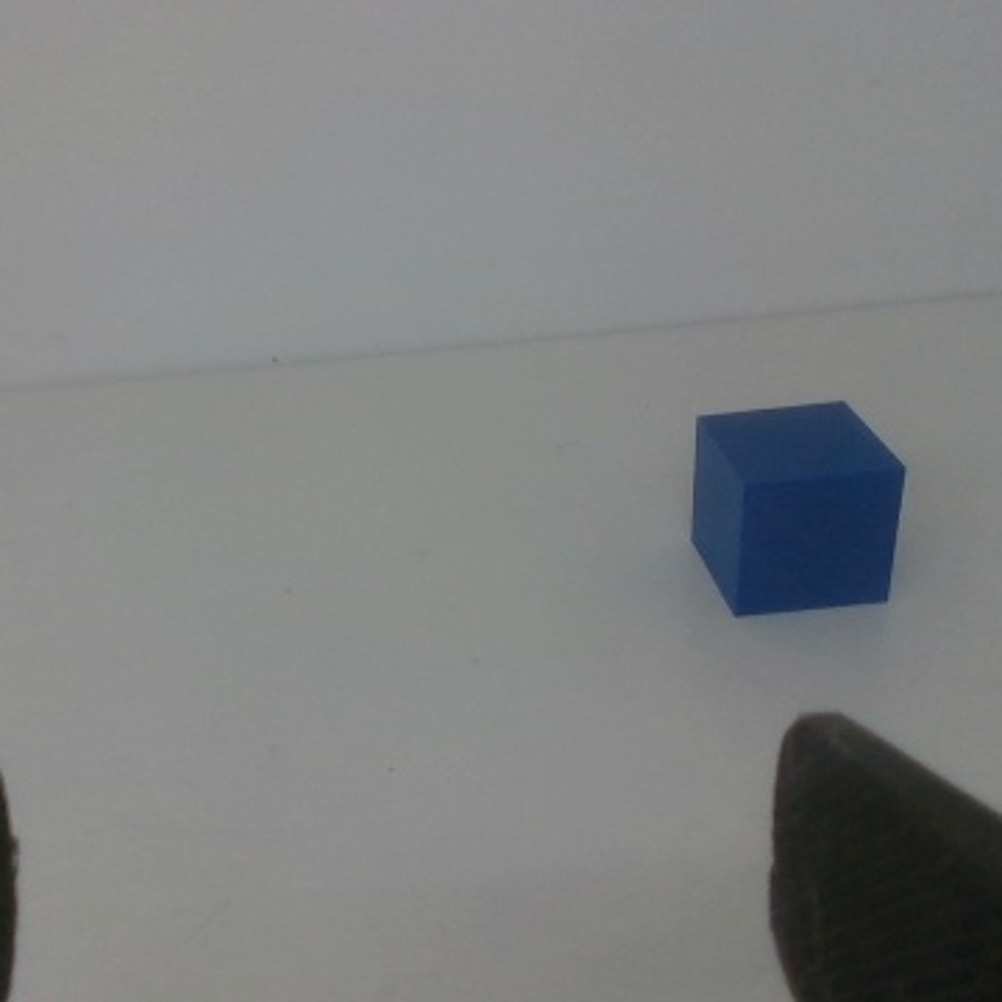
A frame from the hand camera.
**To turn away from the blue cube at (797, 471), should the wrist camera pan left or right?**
left

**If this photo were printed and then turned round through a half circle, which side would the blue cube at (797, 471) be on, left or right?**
left

